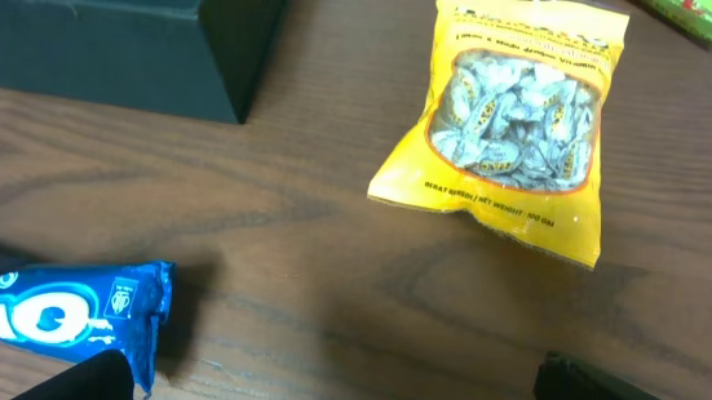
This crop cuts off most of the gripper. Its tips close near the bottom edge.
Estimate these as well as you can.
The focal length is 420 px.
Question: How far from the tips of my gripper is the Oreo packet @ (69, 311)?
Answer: Distance from the claw tips to the Oreo packet @ (69, 311) is estimated at 129mm.

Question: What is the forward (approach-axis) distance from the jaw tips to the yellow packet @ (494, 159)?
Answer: In the gripper's forward direction, the gap from the tips to the yellow packet @ (494, 159) measures 125mm.

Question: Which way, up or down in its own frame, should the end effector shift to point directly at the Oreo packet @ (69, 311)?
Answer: In the end effector's frame, the vertical direction toward the Oreo packet @ (69, 311) is down.

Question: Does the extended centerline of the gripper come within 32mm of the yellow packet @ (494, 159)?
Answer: No.

